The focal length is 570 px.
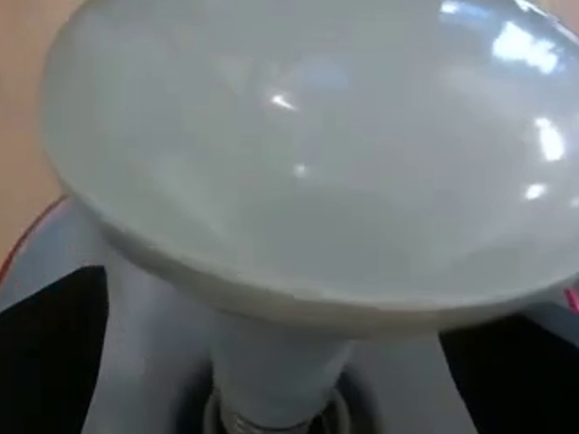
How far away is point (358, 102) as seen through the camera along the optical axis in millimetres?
62

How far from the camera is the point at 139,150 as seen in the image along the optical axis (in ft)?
0.195

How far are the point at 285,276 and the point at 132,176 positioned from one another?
19 mm

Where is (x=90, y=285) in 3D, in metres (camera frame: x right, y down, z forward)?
(-0.033, 0.011, 0.092)

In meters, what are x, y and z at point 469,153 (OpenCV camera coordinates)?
(0.019, -0.007, 0.062)

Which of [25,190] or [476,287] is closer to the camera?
[476,287]

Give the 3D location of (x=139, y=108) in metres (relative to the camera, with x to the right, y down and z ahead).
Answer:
(-0.016, -0.012, 0.061)

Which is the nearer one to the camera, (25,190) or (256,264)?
(256,264)

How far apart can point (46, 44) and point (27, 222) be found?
0.376 ft

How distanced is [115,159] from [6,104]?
0.872 feet

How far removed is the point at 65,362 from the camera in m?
0.082

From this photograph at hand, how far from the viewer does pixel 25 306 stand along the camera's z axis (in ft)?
0.270

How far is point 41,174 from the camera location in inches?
10.72

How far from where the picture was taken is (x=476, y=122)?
6.4 centimetres

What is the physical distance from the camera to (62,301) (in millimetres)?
85

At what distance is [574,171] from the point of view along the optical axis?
65 millimetres

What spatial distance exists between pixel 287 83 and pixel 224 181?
13 mm

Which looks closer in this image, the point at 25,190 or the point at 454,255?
the point at 454,255

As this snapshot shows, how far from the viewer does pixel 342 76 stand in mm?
64

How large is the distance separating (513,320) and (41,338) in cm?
6.7
